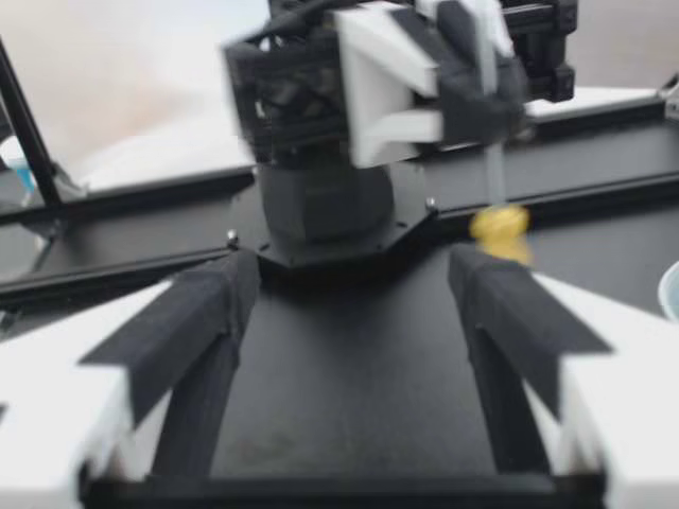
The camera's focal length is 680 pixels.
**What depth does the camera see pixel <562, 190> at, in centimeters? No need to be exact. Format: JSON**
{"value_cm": 66}

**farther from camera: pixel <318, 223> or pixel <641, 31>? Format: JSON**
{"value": "pixel <641, 31>"}

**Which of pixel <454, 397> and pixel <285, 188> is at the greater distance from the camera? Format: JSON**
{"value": "pixel <285, 188>"}

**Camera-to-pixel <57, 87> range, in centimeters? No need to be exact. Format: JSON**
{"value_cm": 76}

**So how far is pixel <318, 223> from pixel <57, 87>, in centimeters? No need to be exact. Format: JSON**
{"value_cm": 37}

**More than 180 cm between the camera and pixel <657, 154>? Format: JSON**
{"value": false}

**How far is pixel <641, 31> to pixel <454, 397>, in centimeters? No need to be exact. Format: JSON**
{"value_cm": 57}

